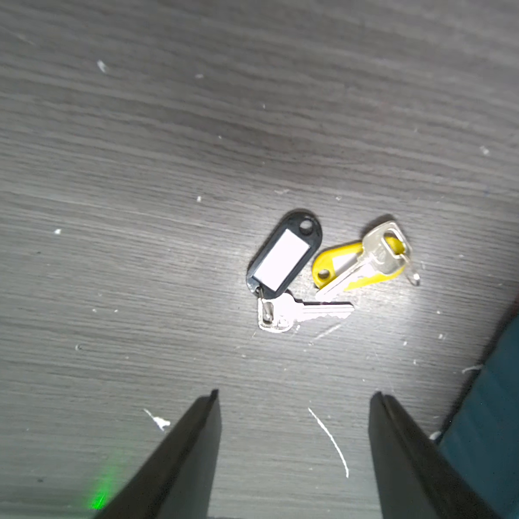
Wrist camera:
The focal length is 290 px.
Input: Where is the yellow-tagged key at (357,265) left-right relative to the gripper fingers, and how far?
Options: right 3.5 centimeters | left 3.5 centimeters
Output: right 3.5 centimeters
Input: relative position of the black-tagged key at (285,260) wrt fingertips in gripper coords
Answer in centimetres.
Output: Left 0.1 centimeters, up 1.9 centimeters, forward 6.5 centimeters.
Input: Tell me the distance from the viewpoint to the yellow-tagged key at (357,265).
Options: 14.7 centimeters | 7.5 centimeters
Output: 14.7 centimeters
